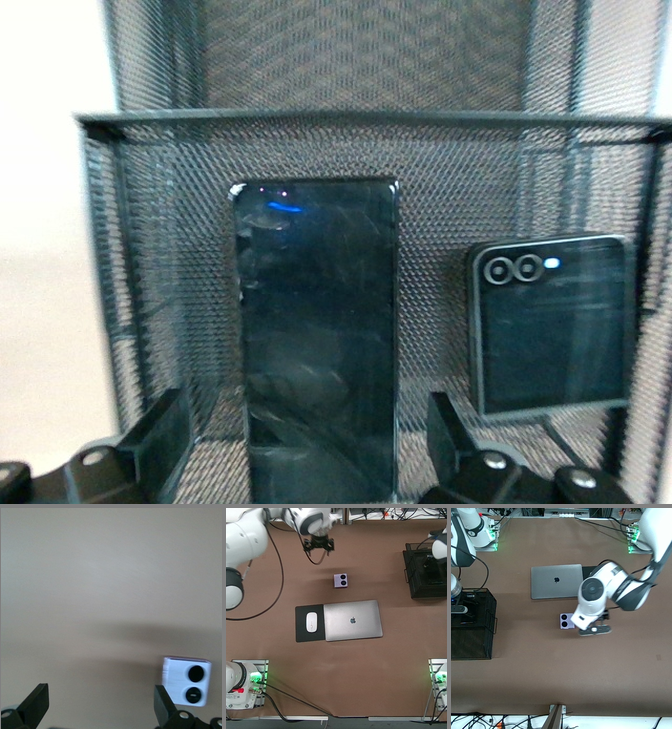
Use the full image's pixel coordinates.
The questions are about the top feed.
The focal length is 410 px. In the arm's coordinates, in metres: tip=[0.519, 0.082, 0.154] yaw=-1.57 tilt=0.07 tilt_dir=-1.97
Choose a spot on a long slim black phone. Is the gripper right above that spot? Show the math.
Long slim black phone: at (315, 326)
Spot straight below the gripper: (312, 380)
Gap right in the image ≈ 0.002 m
Gap up in the image ≈ 0.025 m
Image right, in the arm's axes = (cos(yaw), sin(yaw)) = (cos(-1.57), sin(-1.57)) = (0.001, -1.000)
Image up, in the arm's axes = (-sin(yaw), cos(yaw)) = (1.000, 0.001)
Move = gap right × image right + gap up × image up = 0.002 × (0.001, -1.000) + 0.025 × (1.000, 0.001) = (0.025, -0.002) m
Target = tip + move = (0.519, 0.082) + (0.025, -0.002) = (0.544, 0.080) m
Distance to move = √(0.025² + (-0.002)²) = 0.025 m
Lined up (within 0.02 m)? 0.025 ≥ 0.02, so no
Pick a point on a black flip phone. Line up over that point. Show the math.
Black flip phone: at (551, 326)
Spot straight below the gripper: (312, 380)
Gap right in the image ≈ 0.108 m
Gap up in the image ≈ 0.022 m
Image right, in the arm's axes = (cos(yaw), sin(yaw)) = (cos(-1.57), sin(-1.57)) = (0.001, -1.000)
Image up, in the arm's axes = (-sin(yaw), cos(yaw)) = (1.000, 0.001)
Move = gap right × image right + gap up × image up = 0.108 × (0.001, -1.000) + 0.022 × (1.000, 0.001) = (0.022, -0.108) m
Target = tip + move = (0.519, 0.082) + (0.022, -0.108) = (0.541, -0.026) m
Distance to move = √(0.022² + (-0.108)²) = 0.110 m
Lined up before moving (within 0.02 m)? 0.110 ≥ 0.02, so no
